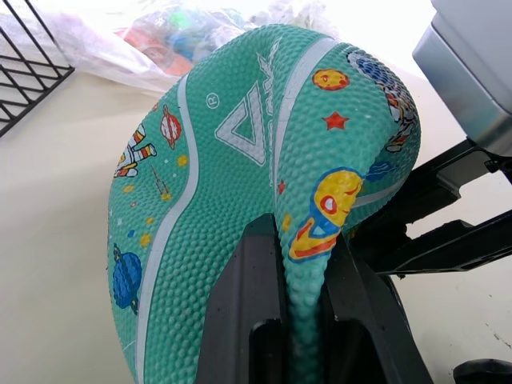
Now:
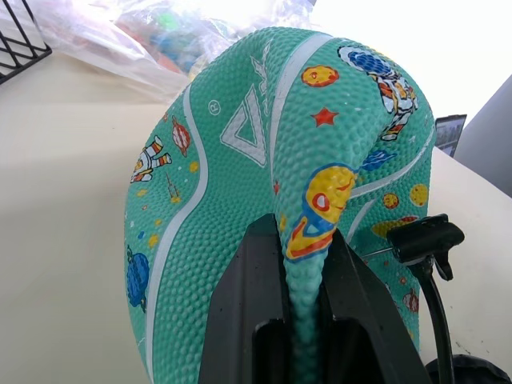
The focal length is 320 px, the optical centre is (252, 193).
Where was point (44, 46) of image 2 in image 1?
[67, 65]
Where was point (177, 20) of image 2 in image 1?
[189, 16]
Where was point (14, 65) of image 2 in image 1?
[41, 88]
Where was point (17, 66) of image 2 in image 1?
[44, 89]
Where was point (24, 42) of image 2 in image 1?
[46, 62]
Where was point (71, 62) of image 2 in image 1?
[91, 77]
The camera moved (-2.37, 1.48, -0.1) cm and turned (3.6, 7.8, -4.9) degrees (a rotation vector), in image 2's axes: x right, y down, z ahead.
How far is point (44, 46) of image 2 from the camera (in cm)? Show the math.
In image 1: (67, 65)
Lens distortion: small
Without the rotation = (67, 65) rotated by (-3.6, -7.8, 4.9) degrees = (22, 59)
Shift in x = 22 - 44 = -22 px
Pixels from centre = 22 - 252 = -230 px
Depth = (focal length * move right - pixels from centre * move ahead) / shift = (320 * (-2.37) - (-230) * (-0.1)) / (-22) = (-758.4 - 23) / (-22) = -781.4 / (-22) = 35.5 cm
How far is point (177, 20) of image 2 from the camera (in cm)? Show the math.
In image 1: (189, 16)
Lens distortion: small
Without the rotation = (189, 16) rotated by (-3.6, -7.8, 4.9) degrees = (160, 30)
Shift in x = 160 - 177 = -17 px
Pixels from centre = 160 - 252 = -92 px
Depth = (focal length * move right - pixels from centre * move ahead) / shift = (320 * (-2.37) - (-92) * (-0.1)) / (-17) = (-758.4 - 9.2) / (-17) = -767.6 / (-17) = 45.2 cm
